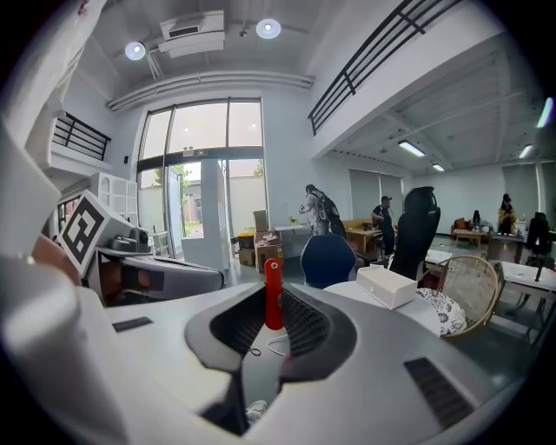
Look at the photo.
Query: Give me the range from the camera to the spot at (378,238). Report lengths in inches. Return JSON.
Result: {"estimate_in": 122.8}
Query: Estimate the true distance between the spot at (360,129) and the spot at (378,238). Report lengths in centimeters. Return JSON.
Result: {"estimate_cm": 281.5}
